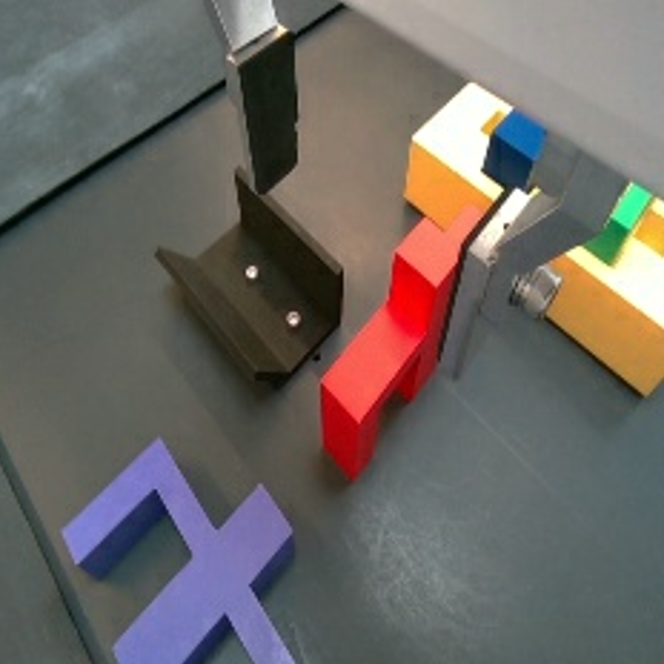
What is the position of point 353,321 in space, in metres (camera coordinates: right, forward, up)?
(0.017, 0.363, 0.006)

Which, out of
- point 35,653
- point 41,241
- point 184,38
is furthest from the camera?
point 184,38

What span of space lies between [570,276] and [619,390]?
77mm

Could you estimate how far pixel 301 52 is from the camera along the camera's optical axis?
21.12 inches

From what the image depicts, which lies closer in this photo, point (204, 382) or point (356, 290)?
point (204, 382)

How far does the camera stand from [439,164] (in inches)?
14.65

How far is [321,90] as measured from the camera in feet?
1.650

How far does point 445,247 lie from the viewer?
0.262 meters

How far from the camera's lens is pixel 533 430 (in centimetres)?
32.0

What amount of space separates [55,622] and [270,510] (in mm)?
132

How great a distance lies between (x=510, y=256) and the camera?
0.340 ft

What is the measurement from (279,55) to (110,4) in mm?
387

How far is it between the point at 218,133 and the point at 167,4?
11.5 cm

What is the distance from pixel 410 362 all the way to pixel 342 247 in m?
0.147

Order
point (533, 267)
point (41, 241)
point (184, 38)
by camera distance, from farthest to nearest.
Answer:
point (184, 38), point (41, 241), point (533, 267)

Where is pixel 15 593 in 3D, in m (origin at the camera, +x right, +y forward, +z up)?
(-0.182, 0.252, -0.113)

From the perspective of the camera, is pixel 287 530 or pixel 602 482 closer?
pixel 287 530

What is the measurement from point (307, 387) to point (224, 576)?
121 millimetres

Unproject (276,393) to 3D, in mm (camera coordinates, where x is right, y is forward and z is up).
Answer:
(-42, 334, -35)

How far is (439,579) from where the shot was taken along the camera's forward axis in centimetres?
27.6

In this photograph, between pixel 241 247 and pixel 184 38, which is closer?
pixel 241 247

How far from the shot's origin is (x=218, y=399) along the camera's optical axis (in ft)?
1.089

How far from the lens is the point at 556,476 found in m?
0.305
